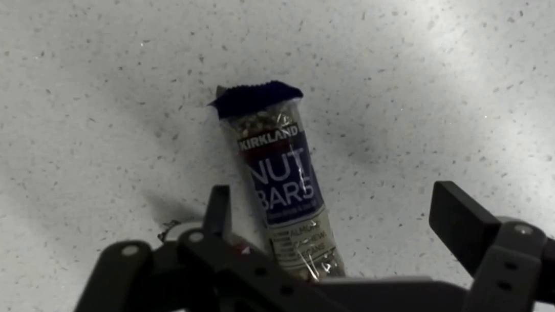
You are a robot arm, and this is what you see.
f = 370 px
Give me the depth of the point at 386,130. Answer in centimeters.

19.3 cm

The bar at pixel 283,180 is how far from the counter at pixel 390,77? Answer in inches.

2.9 in

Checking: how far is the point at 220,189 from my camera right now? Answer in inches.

5.9 in

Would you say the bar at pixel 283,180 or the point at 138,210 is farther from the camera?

the point at 138,210

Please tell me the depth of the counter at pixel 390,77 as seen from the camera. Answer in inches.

7.3 in

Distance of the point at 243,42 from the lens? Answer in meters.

0.189 m

